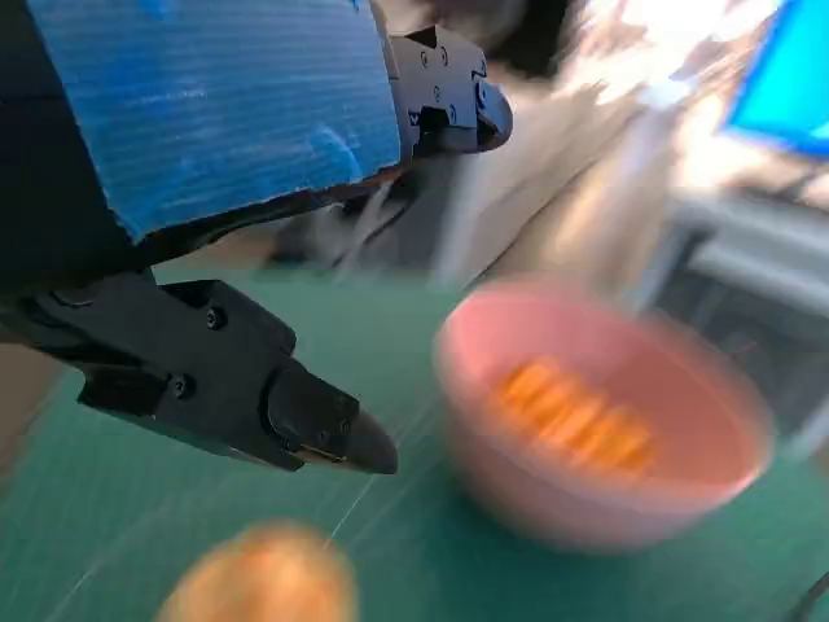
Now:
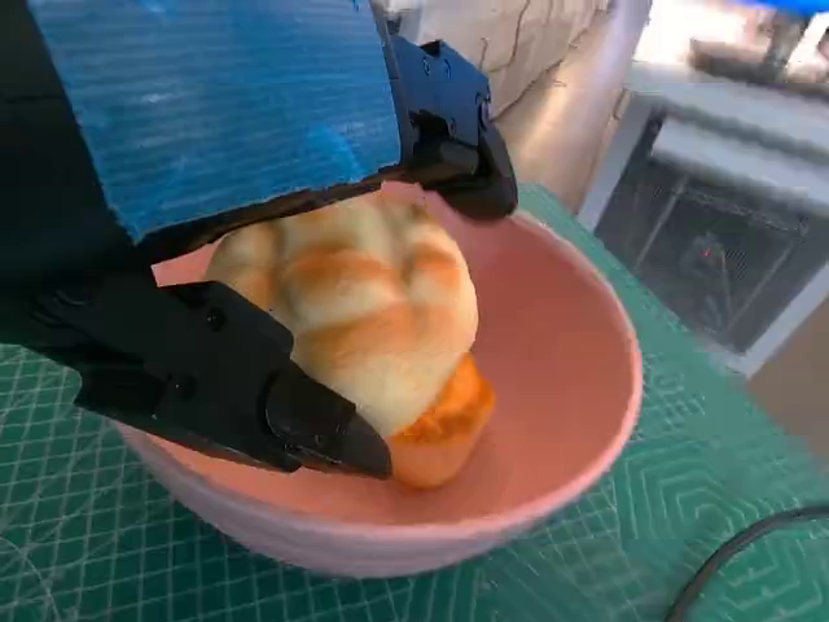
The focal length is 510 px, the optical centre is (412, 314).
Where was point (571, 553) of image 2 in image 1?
[698, 581]
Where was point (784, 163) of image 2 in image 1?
[817, 279]
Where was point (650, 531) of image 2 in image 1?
[752, 572]
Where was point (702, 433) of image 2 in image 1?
[779, 504]
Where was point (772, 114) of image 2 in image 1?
[805, 238]
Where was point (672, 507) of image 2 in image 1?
[766, 557]
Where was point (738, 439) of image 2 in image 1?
[809, 512]
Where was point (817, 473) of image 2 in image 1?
out of view
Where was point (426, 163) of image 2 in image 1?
on the gripper
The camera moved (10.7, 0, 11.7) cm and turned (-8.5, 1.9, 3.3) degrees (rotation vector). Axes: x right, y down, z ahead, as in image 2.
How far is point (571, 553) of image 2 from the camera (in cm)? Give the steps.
In image 1: (698, 581)
Lens distortion: small
Without the rotation = (698, 581) rotated by (8.5, -1.9, -3.3) degrees = (672, 473)
Disparity in x = 672 − 571 = 101 px
Pixels from centre = 672 − 412 = 260 px
Depth = (focal length × move right − pixels from centre × move ahead) ÷ disparity = (510 × 10.7 − 260 × 11.7) ÷ 101 = (5457 − 3042) ÷ 101 = 2415 ÷ 101 = 23.9 cm
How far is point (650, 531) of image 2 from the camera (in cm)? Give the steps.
In image 1: (752, 572)
Lens distortion: small
Without the rotation = (752, 572) rotated by (8.5, -1.9, -3.3) degrees = (721, 461)
Disparity in x = 721 − 650 = 71 px
Pixels from centre = 721 − 412 = 309 px
Depth = (focal length × move right − pixels from centre × move ahead) ÷ disparity = (510 × 10.7 − 309 × 11.7) ÷ 71 = (5457 − 3615.3) ÷ 71 = 1841.7 ÷ 71 = 25.9 cm
